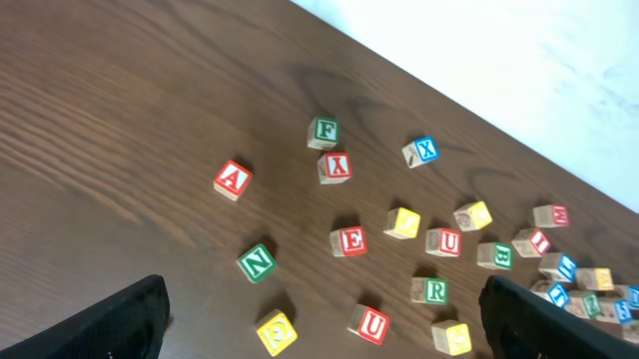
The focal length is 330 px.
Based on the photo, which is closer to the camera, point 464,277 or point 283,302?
point 283,302

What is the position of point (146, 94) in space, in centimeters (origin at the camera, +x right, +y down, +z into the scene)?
(-19.9, -9.7, 36.4)

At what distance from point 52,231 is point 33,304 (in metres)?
0.065

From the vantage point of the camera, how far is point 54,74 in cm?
34.0

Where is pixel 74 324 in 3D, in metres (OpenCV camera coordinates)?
(-0.050, 0.029, 0.064)

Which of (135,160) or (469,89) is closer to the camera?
(135,160)

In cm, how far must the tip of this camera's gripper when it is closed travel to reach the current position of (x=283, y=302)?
28.2

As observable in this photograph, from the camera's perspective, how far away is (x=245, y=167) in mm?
378

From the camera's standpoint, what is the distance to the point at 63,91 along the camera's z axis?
0.338 meters

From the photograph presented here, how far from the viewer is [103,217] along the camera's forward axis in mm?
322

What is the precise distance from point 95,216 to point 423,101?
0.441 metres

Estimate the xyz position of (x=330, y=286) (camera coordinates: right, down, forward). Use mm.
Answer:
(10, 124, 375)

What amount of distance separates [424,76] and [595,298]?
1.310 ft

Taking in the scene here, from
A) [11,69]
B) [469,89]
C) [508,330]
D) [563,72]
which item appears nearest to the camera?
[508,330]

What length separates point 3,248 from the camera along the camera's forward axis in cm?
29.1

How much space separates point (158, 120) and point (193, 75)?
0.229 ft

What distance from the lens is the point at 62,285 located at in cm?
29.8

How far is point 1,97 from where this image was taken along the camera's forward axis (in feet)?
1.049

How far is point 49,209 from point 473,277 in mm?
496

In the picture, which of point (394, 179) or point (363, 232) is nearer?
point (363, 232)

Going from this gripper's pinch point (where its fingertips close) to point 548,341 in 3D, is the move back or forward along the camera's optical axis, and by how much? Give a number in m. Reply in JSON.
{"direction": "back", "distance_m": 0.027}

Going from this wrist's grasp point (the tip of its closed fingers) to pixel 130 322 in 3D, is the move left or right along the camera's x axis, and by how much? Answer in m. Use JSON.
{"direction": "left", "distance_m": 0.045}

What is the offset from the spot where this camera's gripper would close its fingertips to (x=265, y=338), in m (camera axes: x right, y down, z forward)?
(-0.054, 0.120, 0.217)

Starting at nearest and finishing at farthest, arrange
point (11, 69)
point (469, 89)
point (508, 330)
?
point (508, 330), point (11, 69), point (469, 89)

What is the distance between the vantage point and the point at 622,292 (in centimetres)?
48.0

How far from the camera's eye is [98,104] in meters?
0.346

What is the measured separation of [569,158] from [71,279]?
2.246 ft
